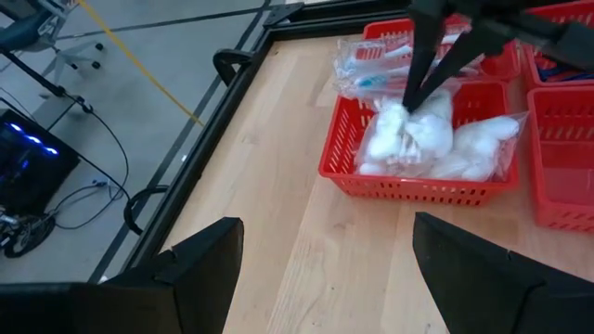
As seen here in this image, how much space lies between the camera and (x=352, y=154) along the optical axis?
1.020 feet

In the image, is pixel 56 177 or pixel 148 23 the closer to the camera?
pixel 56 177

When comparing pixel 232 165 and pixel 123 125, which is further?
pixel 123 125

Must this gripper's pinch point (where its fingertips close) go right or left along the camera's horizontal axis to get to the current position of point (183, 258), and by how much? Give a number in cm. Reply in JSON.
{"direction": "left", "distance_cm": 3.7}

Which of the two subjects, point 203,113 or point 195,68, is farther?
point 195,68

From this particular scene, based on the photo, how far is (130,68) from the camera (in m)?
2.652

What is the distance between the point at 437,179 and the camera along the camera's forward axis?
0.237m

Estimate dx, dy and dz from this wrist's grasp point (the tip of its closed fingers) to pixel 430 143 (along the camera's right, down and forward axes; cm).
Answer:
(9.2, -4.0, 12.5)

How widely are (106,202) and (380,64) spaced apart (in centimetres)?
191.5

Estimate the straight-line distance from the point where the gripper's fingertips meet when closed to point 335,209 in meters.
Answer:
0.202

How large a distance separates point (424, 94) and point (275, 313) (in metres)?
0.228

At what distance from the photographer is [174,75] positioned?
91.67 inches

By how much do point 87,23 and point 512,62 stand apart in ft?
14.740

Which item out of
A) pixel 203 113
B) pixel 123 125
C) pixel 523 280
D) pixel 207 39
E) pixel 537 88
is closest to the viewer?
pixel 523 280

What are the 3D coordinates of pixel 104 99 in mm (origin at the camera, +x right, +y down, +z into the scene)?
(-1611, -580, 2461)

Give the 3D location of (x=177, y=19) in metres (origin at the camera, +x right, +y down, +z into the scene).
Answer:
(-1.192, -1.469, 2.920)

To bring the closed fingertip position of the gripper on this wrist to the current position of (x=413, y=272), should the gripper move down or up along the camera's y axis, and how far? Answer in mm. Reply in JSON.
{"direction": "down", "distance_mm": 67}

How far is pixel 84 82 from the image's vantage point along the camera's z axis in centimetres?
277.5

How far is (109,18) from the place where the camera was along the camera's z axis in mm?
3543

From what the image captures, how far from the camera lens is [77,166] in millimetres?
2048

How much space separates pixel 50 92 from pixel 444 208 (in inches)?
129.76

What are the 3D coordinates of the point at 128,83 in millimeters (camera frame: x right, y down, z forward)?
(-1433, -729, 2500)

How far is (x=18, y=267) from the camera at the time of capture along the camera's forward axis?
1667 millimetres

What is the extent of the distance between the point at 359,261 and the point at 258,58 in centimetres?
36.1

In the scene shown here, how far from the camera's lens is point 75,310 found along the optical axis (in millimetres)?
37

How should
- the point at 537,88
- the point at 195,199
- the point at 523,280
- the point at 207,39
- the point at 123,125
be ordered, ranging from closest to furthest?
the point at 523,280 → the point at 537,88 → the point at 195,199 → the point at 123,125 → the point at 207,39

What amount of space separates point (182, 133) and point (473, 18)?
6.214ft
